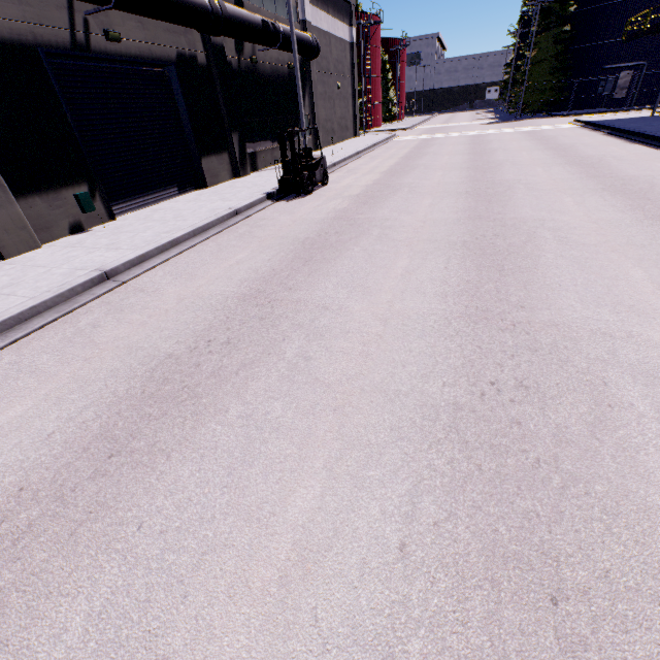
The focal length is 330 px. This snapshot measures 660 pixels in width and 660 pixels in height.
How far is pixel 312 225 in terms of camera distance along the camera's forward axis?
9.38 metres

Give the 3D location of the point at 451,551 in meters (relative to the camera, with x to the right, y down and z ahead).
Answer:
(0.84, 1.54, 2.30)

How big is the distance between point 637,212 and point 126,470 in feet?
36.2

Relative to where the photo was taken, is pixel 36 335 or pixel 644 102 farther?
pixel 644 102

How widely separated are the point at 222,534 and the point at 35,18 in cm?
1320

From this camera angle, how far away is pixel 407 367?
12.9 feet

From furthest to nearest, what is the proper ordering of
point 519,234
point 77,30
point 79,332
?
1. point 77,30
2. point 519,234
3. point 79,332

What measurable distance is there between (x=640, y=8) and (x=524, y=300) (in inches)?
1964

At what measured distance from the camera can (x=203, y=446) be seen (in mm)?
3246

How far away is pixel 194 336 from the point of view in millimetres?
4961

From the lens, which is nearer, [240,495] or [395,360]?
[240,495]

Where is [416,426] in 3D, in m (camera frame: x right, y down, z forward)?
(0.84, 0.94, 3.21)

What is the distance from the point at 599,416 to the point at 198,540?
12.1 ft

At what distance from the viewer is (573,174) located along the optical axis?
461 inches

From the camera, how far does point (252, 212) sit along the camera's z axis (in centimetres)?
1102

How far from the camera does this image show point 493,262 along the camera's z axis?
6.20m

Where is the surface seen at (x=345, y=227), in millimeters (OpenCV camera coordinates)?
(432, -2772, 8914)

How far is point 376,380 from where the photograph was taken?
381cm

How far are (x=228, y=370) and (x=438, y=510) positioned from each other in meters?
2.84

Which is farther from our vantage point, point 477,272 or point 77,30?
point 77,30

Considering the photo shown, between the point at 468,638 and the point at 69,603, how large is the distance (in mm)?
2596

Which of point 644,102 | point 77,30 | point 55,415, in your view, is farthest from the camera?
point 644,102

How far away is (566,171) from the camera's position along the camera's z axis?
12.2 meters
